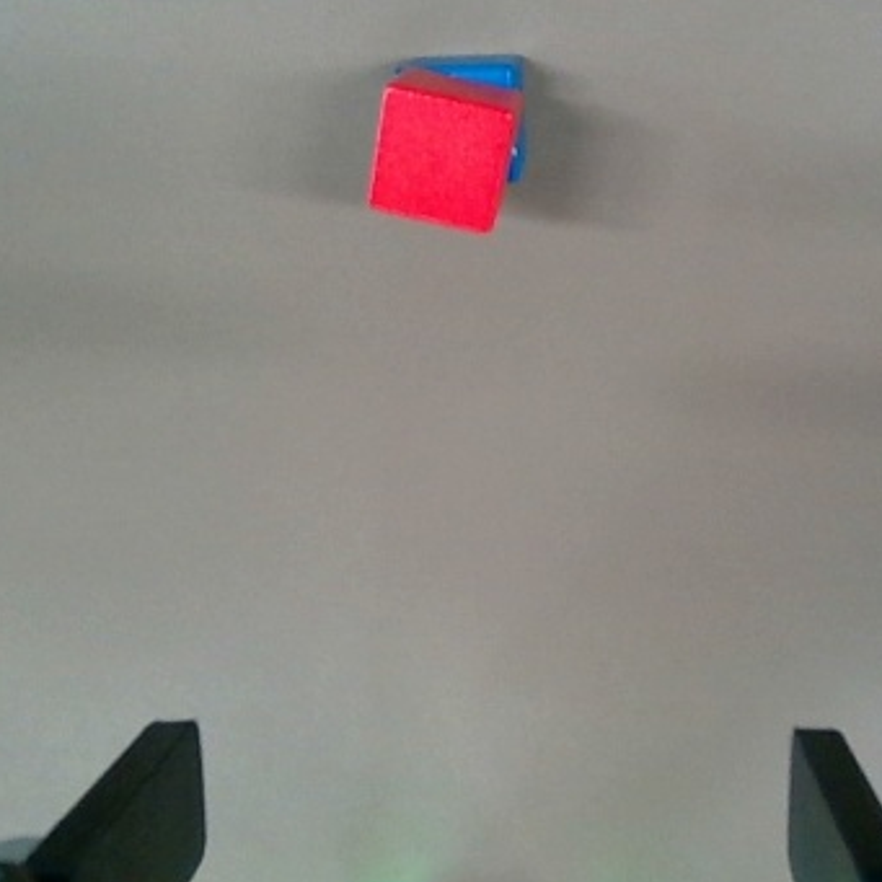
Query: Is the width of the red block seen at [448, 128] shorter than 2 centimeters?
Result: no
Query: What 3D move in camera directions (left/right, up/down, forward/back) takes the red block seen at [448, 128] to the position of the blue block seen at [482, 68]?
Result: right: 0.9 centimeters, up: 3.6 centimeters, forward: 4.3 centimeters
